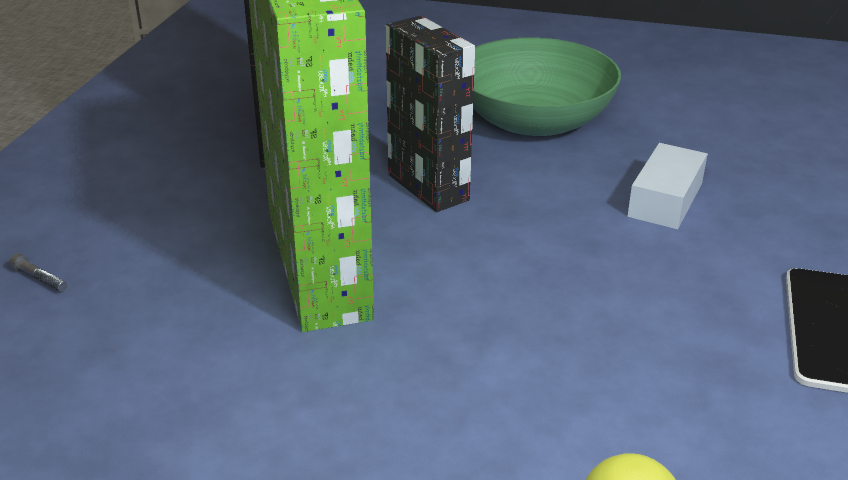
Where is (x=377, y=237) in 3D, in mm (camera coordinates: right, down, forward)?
(-45, -2, 973)

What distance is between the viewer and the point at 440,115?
951 mm

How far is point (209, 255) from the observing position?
94.6 centimetres

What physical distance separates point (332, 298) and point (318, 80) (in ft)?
0.65

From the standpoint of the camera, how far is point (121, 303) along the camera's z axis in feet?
2.90

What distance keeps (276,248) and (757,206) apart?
48.8 centimetres

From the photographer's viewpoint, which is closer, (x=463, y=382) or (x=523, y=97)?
(x=463, y=382)

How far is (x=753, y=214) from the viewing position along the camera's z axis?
1.01 metres

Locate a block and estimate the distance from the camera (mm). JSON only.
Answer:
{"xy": [667, 185], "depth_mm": 986}

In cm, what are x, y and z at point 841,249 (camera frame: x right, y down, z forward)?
(40.0, 0.9, 96.0)

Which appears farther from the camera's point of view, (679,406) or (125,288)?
(125,288)

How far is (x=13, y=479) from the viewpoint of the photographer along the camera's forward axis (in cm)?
71.5

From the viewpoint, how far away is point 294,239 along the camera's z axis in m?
0.80

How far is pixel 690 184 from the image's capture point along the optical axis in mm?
988

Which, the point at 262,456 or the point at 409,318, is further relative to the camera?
the point at 409,318

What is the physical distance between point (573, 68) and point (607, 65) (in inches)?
2.06

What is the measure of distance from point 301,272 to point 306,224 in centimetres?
4.6

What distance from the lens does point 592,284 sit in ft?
2.99

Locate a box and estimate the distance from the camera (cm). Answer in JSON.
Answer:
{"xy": [429, 111], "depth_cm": 95.9}
